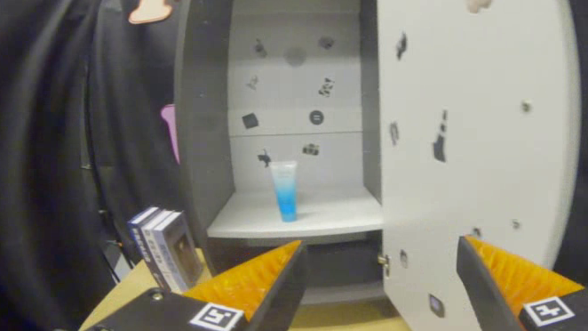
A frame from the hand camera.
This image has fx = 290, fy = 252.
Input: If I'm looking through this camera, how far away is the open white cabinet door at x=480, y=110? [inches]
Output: 9.0 in from the camera.
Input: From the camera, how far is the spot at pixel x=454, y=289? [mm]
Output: 309 mm, roughly.
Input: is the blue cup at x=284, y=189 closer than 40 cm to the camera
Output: no
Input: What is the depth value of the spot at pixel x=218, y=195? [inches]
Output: 25.9 in, roughly.
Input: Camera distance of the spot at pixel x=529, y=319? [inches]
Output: The camera is 2.2 in from the spot at pixel x=529, y=319.
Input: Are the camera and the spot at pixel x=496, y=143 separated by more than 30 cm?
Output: no
